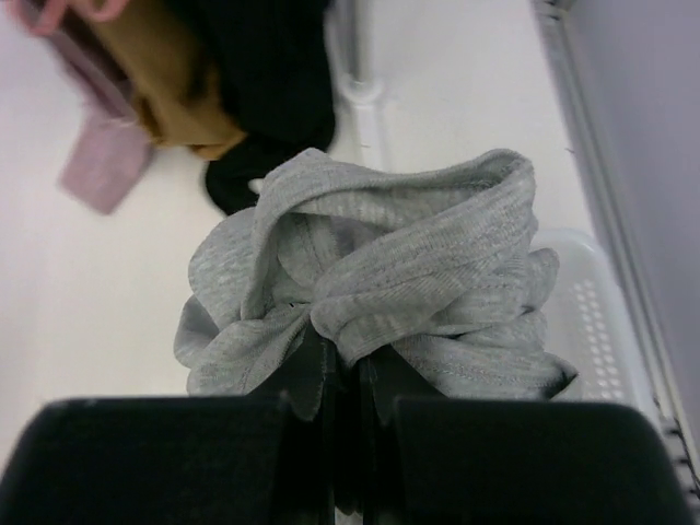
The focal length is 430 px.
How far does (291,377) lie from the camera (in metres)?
0.090

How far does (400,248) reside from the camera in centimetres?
11.9

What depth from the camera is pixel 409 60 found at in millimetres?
608

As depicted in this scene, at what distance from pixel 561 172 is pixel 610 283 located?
0.709ft

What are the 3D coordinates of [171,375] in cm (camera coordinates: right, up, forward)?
(-19.9, -11.8, 46.2)

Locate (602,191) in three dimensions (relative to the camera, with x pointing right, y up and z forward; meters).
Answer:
(0.336, 0.102, 0.576)

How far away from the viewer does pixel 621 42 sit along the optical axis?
57.7 cm

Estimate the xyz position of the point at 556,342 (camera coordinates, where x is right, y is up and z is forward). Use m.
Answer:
(0.216, -0.081, 0.456)

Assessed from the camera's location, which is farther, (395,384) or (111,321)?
(111,321)

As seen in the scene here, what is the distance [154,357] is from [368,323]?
424 mm

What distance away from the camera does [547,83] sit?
60.7 centimetres

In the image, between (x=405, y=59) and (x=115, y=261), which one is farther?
(x=405, y=59)

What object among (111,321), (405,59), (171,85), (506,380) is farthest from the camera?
(405,59)

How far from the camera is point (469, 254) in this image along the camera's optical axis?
12.0 cm

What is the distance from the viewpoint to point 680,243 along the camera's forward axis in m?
0.502

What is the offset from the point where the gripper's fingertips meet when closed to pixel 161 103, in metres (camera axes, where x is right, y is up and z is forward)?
(-0.163, 0.160, 0.214)

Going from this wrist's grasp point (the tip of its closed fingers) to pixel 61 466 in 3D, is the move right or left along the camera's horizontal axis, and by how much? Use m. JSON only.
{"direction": "left", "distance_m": 0.020}

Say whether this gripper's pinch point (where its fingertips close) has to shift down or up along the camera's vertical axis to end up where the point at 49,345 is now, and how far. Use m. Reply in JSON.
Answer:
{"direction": "down", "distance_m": 0.067}

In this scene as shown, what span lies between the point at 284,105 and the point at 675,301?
1.712 feet

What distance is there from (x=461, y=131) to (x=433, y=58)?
0.417 feet

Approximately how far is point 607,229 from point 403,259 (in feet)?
1.793

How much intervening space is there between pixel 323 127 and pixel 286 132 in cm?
5.6

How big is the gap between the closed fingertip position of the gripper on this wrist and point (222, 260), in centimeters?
5.3

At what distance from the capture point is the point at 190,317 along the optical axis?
0.574 ft

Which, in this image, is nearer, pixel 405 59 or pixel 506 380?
pixel 506 380

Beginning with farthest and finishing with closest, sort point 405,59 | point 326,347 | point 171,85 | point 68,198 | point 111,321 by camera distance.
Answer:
point 405,59
point 68,198
point 111,321
point 171,85
point 326,347

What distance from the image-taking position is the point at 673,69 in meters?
0.498
